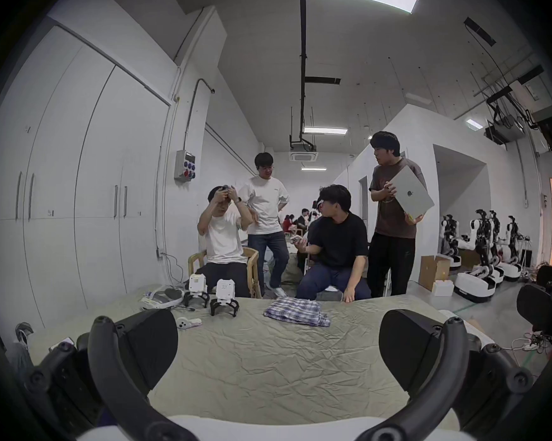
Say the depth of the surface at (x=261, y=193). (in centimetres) 192.6 centimetres
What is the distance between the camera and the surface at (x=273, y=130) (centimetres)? 815.5 centimetres
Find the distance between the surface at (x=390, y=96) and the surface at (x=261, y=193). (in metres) 6.396 metres
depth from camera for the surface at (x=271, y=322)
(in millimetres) 800 millimetres
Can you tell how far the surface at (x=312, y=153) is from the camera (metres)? 6.006 metres
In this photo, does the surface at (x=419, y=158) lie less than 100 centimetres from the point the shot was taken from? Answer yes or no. no
